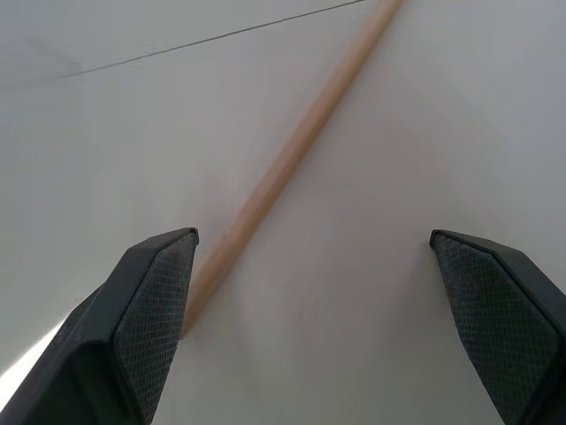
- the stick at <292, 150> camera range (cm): 12.3
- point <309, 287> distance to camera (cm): 10.5
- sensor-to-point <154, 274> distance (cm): 6.9
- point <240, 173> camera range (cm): 12.2
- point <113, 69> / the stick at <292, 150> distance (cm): 10.6
